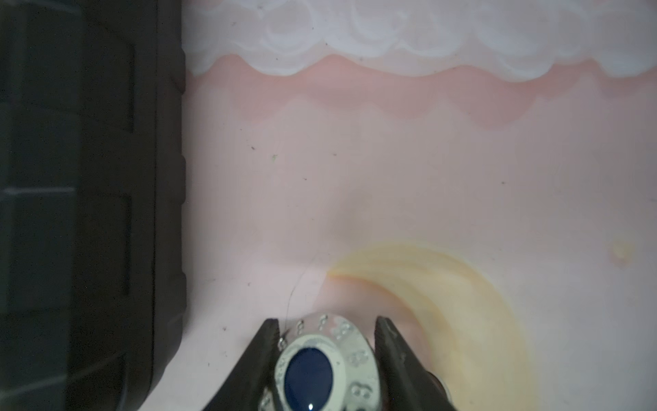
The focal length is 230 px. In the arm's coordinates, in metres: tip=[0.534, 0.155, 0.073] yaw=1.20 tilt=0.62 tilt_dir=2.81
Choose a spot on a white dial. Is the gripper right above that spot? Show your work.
White dial: pixel (320, 369)
Going straight down, the gripper lands at: (326, 331)
Gap right in the image ≈ -0.002 m
Gap up in the image ≈ -0.001 m
Image right, in the arm's axes = (cos(yaw), sin(yaw)) = (cos(1.20), sin(1.20)) = (0.362, 0.932)
Image up, in the arm's axes = (-sin(yaw), cos(yaw)) = (-0.932, 0.362)
Move = gap right × image right + gap up × image up = -0.002 × (0.362, 0.932) + (-0.001) × (-0.932, 0.362) = (0.000, -0.002) m
New position = tip + move = (0.534, 0.155) + (0.000, -0.002) = (0.534, 0.153) m
Length of the move = √(0.000² + (-0.002)²) = 0.002 m
Lined up (within 0.02 m)? 0.002 < 0.02, so yes
